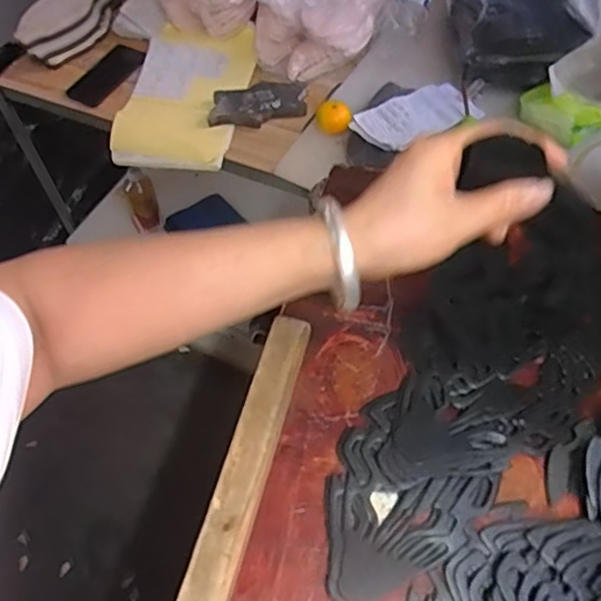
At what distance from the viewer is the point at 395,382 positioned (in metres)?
0.519

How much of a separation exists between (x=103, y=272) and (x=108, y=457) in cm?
109.7

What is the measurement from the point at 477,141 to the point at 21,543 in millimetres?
1269

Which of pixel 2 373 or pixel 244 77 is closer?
pixel 2 373

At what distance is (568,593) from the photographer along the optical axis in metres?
0.428

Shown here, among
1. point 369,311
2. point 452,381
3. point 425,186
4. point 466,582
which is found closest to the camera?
point 425,186

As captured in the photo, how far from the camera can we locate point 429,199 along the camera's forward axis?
13.10 inches

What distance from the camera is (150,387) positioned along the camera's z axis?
1357 mm

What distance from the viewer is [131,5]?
1.126m

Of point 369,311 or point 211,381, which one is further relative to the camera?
point 211,381

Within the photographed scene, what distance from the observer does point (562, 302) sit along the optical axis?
54.2 cm

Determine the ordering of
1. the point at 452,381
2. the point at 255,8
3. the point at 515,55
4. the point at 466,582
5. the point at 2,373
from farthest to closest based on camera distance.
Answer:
the point at 255,8 > the point at 515,55 > the point at 452,381 > the point at 466,582 > the point at 2,373

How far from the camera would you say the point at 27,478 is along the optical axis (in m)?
1.265

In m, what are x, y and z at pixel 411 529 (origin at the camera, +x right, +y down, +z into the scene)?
(0.079, 0.166, 0.459)

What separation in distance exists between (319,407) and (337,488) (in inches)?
2.63

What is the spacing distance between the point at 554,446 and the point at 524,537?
0.076 meters

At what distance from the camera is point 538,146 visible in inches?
12.82

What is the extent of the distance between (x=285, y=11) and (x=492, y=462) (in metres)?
0.794

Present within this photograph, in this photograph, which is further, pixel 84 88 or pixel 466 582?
pixel 84 88

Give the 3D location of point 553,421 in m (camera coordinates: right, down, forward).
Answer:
(0.196, 0.093, 0.498)

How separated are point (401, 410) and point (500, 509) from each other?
97 mm

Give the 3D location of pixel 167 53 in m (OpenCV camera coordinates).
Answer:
(-0.246, -0.459, 1.035)

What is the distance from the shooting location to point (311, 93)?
101.4 centimetres
